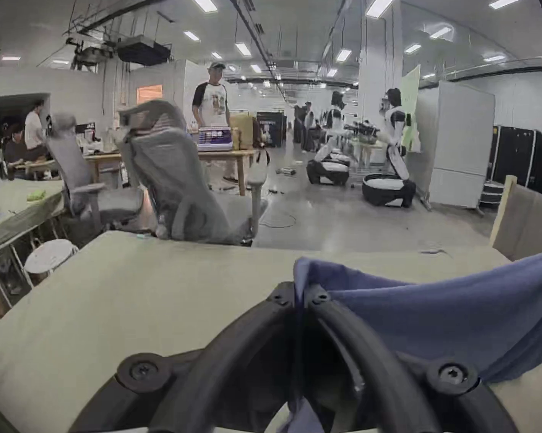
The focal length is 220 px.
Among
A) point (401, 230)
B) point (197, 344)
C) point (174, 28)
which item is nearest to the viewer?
point (197, 344)

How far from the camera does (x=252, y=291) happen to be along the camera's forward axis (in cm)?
63.6

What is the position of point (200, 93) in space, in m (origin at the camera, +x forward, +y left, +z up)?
(2.280, 0.892, 1.453)

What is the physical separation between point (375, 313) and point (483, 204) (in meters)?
3.834

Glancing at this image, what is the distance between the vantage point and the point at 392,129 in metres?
2.181

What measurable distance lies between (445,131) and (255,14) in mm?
6010

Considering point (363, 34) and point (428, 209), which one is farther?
point (363, 34)

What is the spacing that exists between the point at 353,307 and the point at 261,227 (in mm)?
1937

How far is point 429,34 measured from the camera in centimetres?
355.6

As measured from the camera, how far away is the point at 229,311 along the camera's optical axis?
1.835ft

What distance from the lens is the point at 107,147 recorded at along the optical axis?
155.0 centimetres

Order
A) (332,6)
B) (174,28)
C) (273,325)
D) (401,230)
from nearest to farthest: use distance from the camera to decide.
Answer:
(273,325), (401,230), (332,6), (174,28)

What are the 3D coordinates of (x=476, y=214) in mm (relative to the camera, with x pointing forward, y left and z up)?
(2167, -2915, -71)

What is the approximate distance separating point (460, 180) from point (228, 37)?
707.8cm

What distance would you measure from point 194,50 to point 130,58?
83.12 inches

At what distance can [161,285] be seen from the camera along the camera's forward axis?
63.0 cm

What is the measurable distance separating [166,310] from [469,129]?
11.354 ft

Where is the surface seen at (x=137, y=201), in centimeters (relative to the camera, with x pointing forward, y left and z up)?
(136.4, 94.9, 8.2)

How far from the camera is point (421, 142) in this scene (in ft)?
8.465

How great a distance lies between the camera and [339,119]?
2953mm

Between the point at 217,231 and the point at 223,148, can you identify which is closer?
the point at 217,231

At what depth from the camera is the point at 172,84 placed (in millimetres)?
5079

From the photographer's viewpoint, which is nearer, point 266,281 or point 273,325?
point 273,325
